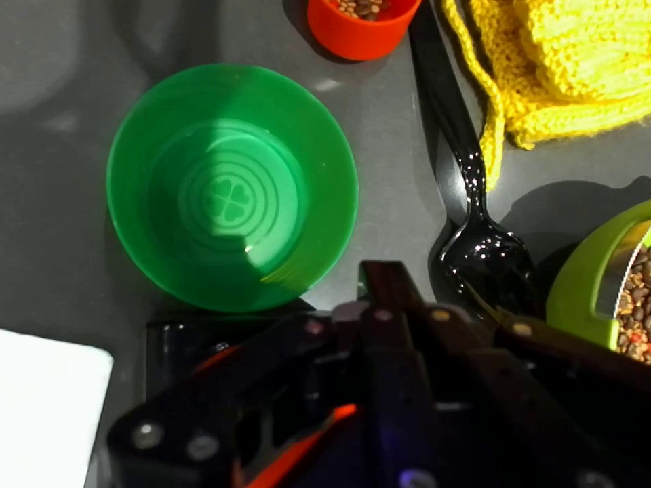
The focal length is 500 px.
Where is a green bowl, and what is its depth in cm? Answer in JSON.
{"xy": [232, 189], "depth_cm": 27.9}
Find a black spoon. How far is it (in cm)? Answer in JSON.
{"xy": [459, 135], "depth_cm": 29.9}
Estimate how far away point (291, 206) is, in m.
0.29
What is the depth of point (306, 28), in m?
0.30
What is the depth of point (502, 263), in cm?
29.6
